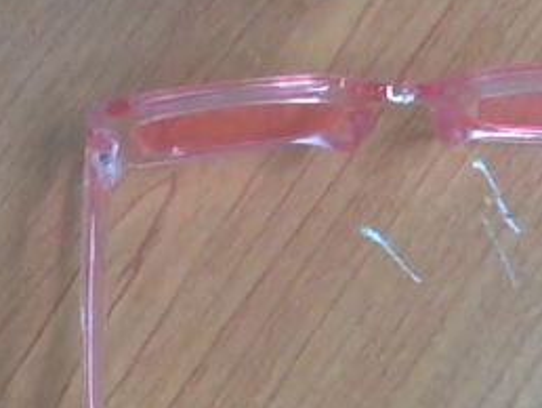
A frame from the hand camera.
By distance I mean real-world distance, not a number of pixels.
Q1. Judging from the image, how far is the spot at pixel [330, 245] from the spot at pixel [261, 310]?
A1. 24 millimetres

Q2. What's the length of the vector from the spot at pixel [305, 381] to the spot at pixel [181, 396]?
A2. 31 millimetres

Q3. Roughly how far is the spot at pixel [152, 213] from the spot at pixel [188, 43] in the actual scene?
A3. 49 millimetres

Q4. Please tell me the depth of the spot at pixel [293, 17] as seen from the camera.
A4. 230 millimetres

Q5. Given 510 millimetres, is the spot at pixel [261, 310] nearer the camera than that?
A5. yes

